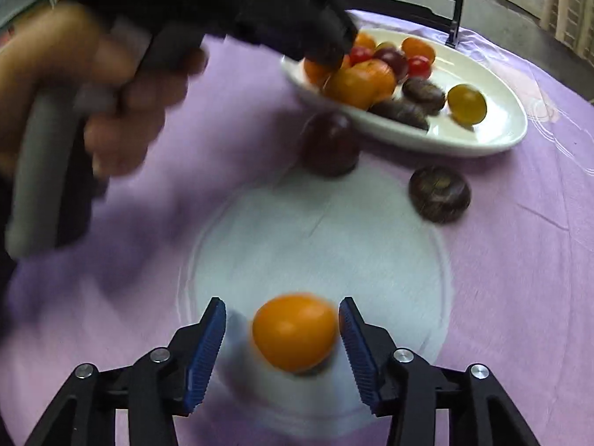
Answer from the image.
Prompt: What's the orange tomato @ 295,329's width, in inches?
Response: 1.5 inches

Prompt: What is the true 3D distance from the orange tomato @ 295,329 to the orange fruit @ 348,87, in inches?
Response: 6.1 inches

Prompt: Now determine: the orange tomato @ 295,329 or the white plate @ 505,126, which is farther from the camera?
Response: The white plate

